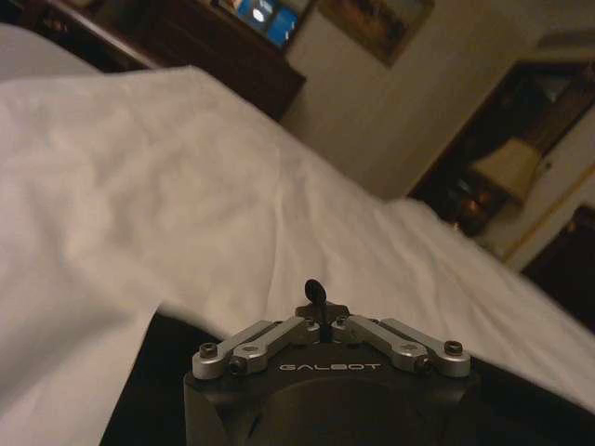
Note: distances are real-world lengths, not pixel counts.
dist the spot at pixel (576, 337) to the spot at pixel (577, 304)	1.213 metres
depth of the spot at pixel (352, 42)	3.082 metres
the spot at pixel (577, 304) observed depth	1.806 metres
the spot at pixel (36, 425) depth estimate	0.169 metres
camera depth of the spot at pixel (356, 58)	3.139 metres
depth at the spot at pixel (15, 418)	0.166 metres
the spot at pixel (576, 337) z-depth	0.848 metres
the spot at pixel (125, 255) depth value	0.297 metres
